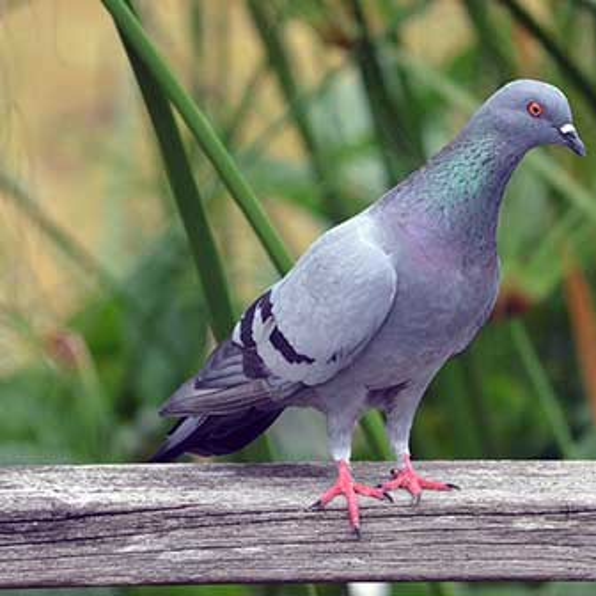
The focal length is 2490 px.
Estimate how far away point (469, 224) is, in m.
1.36
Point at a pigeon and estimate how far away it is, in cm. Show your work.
Pixel: (375, 304)
Edge pixels: (169, 460), (563, 94)
Size in the image = √((563 − 169)² + (460 − 94)²) = 538 px
Actual size ≈ 29.5 cm
Depth = focal length × actual size / size in the image = 2490 × 29.5 / 538 = 136.5 cm
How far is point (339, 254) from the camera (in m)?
1.36
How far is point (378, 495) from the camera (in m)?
1.37
